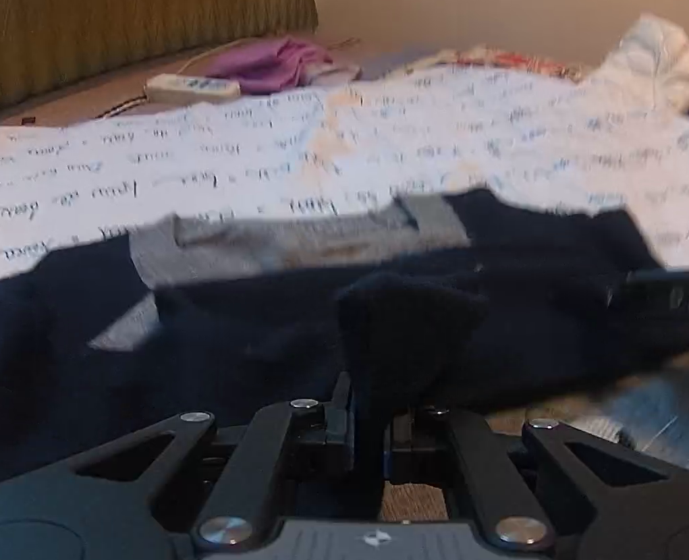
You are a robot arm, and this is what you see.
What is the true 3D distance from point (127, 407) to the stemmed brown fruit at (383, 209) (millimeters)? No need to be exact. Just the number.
can't see any stemmed brown fruit
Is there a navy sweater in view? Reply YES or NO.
YES
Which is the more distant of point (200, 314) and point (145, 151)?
point (145, 151)
